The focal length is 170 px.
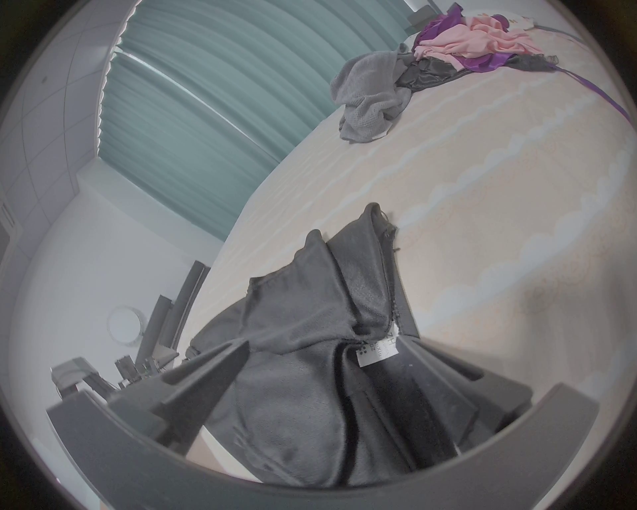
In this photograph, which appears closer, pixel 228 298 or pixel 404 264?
pixel 404 264

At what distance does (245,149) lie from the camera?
137.2cm

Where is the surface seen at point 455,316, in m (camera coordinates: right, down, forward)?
(0.073, 0.033, 0.073)

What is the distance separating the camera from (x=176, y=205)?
1.82 metres

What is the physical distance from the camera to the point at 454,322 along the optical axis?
0.07 metres

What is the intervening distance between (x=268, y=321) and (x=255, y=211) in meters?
0.58

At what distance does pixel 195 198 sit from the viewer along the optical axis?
1.81 meters

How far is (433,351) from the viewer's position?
6.4 cm

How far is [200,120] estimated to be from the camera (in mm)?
1117

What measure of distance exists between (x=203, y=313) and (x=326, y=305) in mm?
582

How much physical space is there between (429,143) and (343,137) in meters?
0.18

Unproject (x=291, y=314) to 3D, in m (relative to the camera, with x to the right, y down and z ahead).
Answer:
(-0.025, 0.056, 0.154)

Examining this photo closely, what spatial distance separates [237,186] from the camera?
66.74 inches

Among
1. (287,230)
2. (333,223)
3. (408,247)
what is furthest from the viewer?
(287,230)

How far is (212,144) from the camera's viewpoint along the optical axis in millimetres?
1315

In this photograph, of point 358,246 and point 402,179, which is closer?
point 358,246

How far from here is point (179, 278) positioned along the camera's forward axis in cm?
190.8

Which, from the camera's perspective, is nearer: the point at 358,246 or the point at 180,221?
the point at 358,246

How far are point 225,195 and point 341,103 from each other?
1931mm

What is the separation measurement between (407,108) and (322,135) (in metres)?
0.40

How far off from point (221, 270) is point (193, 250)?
6.747ft

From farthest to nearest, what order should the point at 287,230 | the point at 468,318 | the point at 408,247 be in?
the point at 287,230
the point at 408,247
the point at 468,318

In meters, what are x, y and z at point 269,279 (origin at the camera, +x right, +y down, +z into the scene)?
(-0.064, 0.032, 0.217)
